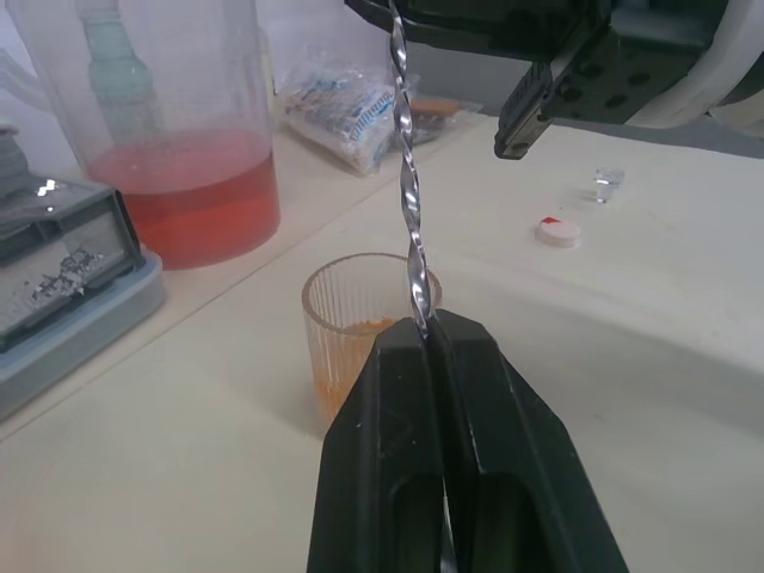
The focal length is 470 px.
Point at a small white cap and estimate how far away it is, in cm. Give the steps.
Pixel: (558, 232)
Opposite edges: (536, 227), (578, 238)
Size in pixels = √((578 - 536)² + (238 - 227)²) = 43 px
Real size ≈ 3.8 cm
Distance = focal length · real size / size in pixels = 470 · 3.8 / 43 = 41.5 cm
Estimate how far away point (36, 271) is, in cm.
29.8
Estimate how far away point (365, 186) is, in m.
0.53
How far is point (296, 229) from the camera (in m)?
0.47
